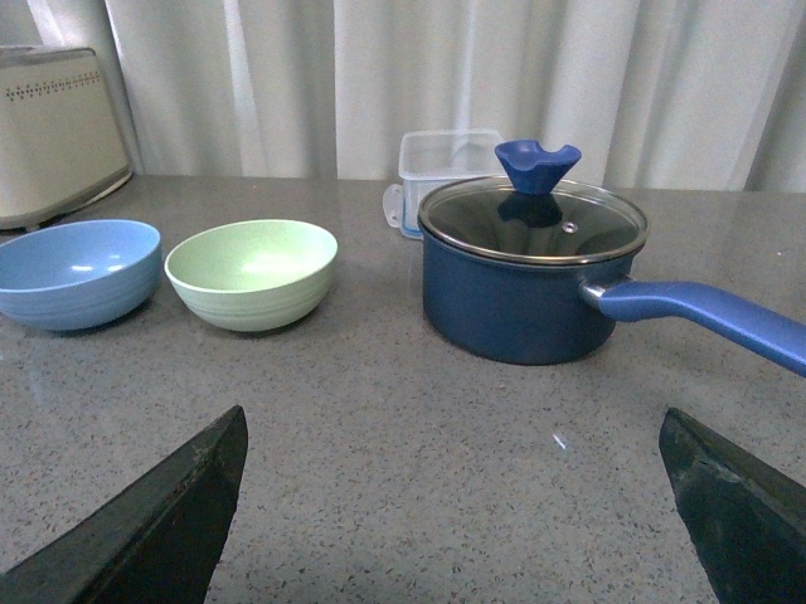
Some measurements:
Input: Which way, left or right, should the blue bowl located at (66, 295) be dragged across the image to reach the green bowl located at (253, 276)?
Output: Right.
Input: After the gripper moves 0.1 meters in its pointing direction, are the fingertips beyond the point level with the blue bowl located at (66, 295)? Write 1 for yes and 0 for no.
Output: 0
